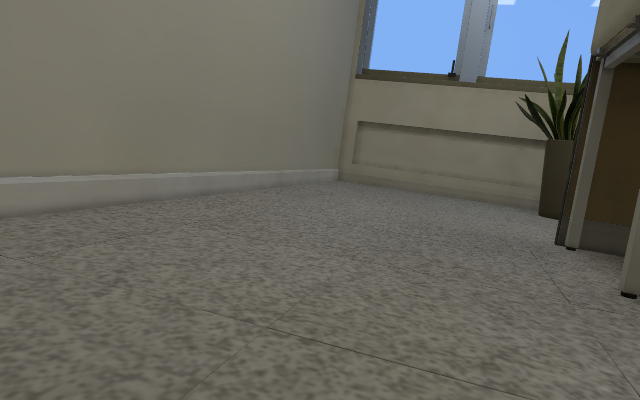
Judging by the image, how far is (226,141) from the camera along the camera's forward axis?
2.018 m

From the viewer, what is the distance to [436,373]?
1.866 feet

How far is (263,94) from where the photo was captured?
229.2cm

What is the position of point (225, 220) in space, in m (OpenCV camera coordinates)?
(-0.303, 0.066, 1.402)

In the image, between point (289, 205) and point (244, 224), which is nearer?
point (244, 224)

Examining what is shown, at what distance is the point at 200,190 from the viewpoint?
6.090 feet

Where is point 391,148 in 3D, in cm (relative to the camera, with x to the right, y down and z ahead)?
(60.9, -43.9, 372.2)

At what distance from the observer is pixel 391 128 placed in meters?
3.709

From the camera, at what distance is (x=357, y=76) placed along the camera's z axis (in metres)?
3.712

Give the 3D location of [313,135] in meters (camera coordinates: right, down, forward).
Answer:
(-0.046, -0.460, 3.116)

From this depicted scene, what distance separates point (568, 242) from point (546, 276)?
58.5 cm

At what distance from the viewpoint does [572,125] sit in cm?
279.5

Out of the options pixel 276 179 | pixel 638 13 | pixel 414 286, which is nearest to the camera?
pixel 414 286

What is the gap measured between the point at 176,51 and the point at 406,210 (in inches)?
52.72

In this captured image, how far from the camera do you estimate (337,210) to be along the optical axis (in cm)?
196.0

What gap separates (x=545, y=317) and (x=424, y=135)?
2.914 m

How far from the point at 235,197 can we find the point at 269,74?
0.757 m

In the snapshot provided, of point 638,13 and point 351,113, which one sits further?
point 351,113

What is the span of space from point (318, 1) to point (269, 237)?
2.093 metres

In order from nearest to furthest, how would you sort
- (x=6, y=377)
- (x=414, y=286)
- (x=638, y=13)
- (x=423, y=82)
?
1. (x=6, y=377)
2. (x=414, y=286)
3. (x=638, y=13)
4. (x=423, y=82)

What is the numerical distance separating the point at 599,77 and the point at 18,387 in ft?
6.203

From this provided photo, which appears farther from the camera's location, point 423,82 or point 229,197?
point 423,82

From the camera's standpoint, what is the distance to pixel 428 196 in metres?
3.373
